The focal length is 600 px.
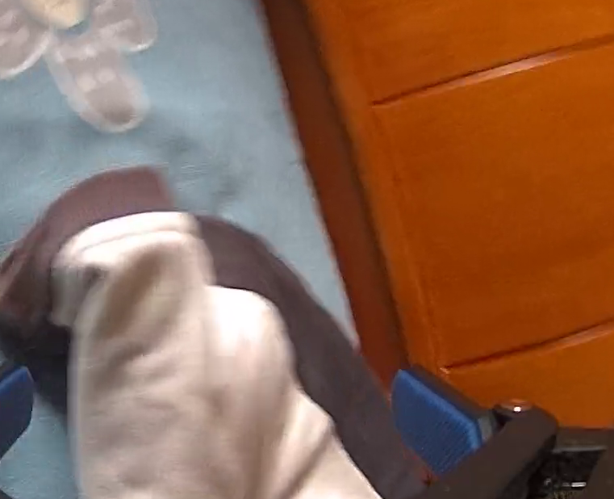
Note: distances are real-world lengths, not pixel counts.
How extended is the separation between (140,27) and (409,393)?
0.30m

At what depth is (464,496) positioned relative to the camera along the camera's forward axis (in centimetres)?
7.3

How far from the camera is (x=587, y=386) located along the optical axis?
1.824 feet

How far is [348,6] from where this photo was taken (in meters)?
0.55

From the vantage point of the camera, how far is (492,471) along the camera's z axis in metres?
0.08

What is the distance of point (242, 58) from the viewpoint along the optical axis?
1.631 ft

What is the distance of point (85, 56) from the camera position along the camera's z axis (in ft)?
0.93

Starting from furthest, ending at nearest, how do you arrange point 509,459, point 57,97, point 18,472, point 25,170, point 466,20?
1. point 466,20
2. point 57,97
3. point 25,170
4. point 18,472
5. point 509,459

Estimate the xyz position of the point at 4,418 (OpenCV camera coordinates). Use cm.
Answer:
(-6.4, 3.7, 11.4)

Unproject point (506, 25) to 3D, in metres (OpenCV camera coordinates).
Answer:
(0.198, -0.211, 0.530)

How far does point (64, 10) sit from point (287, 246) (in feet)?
0.86

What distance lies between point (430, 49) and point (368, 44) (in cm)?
6.0

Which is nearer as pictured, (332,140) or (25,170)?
(25,170)

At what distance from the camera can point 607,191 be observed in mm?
537

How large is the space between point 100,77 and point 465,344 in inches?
16.80

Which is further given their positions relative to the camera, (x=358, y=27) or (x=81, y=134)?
(x=358, y=27)

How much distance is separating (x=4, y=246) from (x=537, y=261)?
0.48 metres

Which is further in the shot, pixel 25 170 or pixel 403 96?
pixel 403 96

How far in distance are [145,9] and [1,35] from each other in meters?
0.15

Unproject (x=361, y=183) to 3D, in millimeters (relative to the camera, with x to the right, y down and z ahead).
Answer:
(51, -61, 559)

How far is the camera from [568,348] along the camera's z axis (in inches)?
21.84

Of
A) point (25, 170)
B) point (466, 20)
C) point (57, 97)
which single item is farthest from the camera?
point (466, 20)

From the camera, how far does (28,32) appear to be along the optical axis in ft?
0.80
